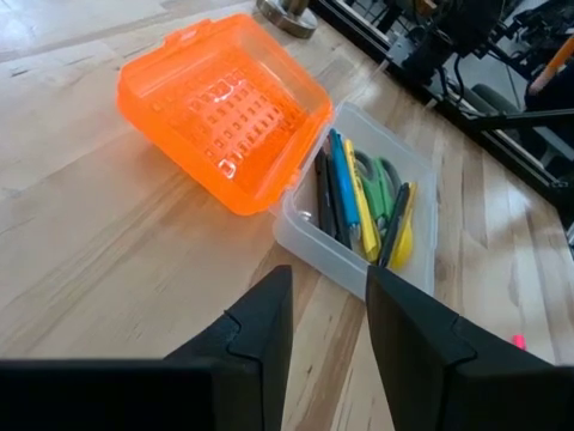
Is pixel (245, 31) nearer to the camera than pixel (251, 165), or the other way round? pixel (251, 165)
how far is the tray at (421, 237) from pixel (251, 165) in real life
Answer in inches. 7.3
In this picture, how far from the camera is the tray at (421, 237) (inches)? 15.2
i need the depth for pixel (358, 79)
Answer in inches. 23.4
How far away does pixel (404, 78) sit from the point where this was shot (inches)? 26.8
